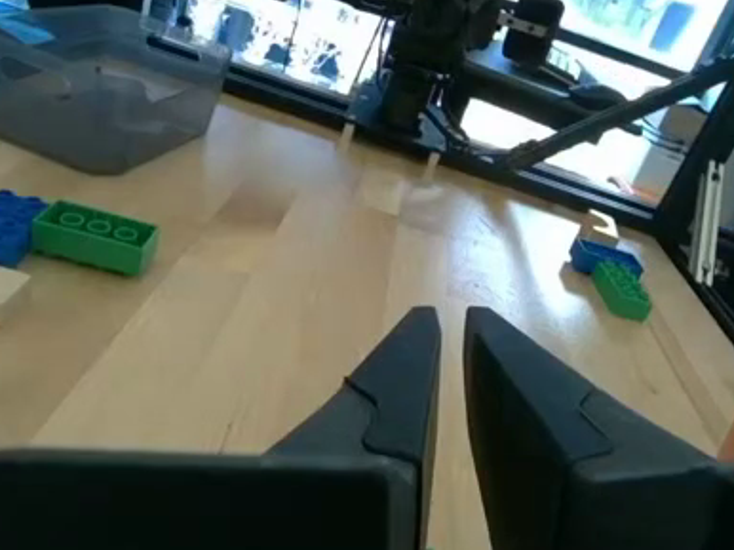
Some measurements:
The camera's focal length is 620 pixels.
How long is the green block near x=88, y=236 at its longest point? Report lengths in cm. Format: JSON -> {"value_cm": 7.1}
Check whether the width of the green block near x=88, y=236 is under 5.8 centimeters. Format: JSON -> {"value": true}
